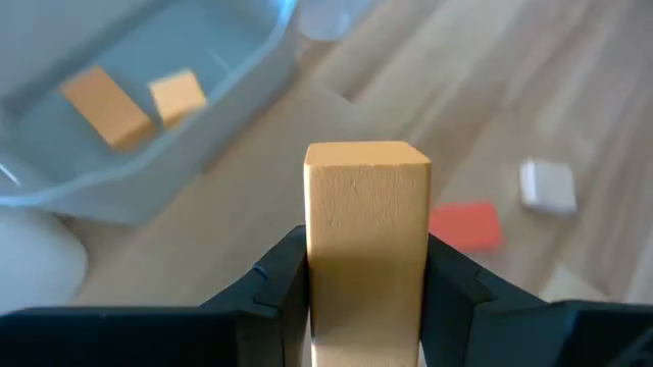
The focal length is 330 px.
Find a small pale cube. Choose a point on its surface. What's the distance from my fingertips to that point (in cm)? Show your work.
Where the fingertips would meet: at (359, 244), depth ~ 11.0 cm
Small pale cube: at (545, 176), depth ~ 22.3 cm
Forward = object depth - fingertip depth = 22.3 - 11.0 = 11.3 cm
Right of the fingertips ~ 13.7 cm
Down from the fingertips ~ -2.6 cm
Straight-line distance = sqrt(forward**2 + right**2 + down**2) = sqrt(11.3**2 + 13.7**2 + (-2.6)**2) = 17.9 cm
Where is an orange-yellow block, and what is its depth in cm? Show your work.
Location: (94, 93)
Edges: (92, 124), (126, 94)
Apparent size = sqrt((126 - 92)**2 + (124 - 94)**2) = 45 px
Actual size ~ 2.9 cm
Depth = focal length * actual size / apparent size = 330 * 2.9 / 45 = 21.3 cm
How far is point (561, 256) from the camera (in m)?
0.22
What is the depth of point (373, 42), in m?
0.27
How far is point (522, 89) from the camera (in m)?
0.26
